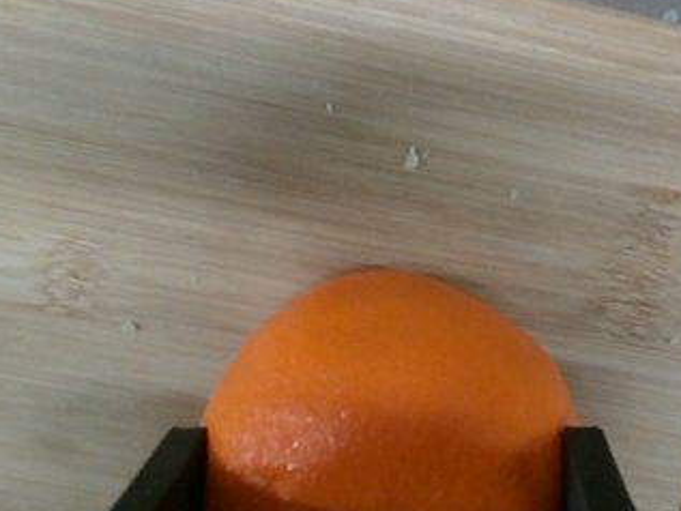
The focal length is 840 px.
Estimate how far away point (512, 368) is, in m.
0.15
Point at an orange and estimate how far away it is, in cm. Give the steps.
Pixel: (383, 424)
Edges: (209, 462), (559, 462)
Apparent span = 559 - 209 = 350 px
True span ≈ 6.2 cm
Depth = focal length · true span / apparent span = 840 · 6.2 / 350 = 14.9 cm
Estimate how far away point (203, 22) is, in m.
0.17
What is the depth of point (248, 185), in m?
0.18
